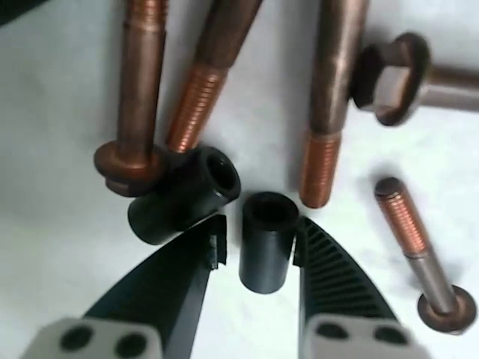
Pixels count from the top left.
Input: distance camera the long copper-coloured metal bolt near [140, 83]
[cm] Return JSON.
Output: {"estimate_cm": 8.0}
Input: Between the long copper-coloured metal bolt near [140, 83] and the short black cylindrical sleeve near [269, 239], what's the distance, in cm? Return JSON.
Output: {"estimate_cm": 6.1}
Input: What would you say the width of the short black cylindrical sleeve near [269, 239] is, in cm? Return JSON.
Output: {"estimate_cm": 1.7}
